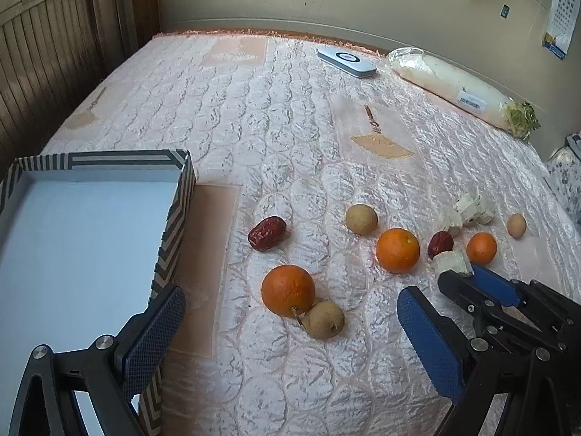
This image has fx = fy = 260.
Prompt: What would the coordinates of the brown longan be in the camera's reference frame (x forward, y right, z up), in cm?
Response: [14.5, 2.0, -5.9]

